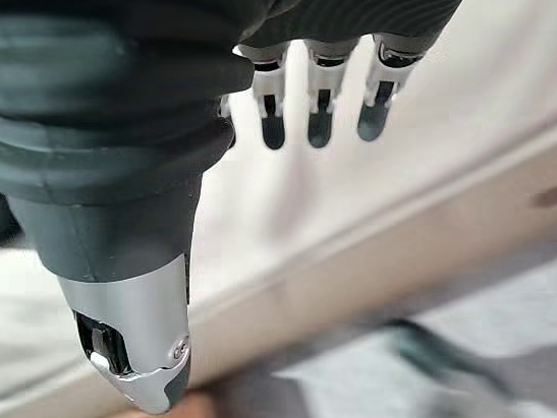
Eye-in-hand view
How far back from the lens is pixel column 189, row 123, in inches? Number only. 2.4
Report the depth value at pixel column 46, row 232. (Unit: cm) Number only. 5.9
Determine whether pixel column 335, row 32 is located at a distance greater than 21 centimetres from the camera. No
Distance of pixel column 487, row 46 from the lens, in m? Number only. 0.290
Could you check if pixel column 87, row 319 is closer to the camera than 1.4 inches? No
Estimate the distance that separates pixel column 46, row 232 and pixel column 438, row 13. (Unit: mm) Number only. 111
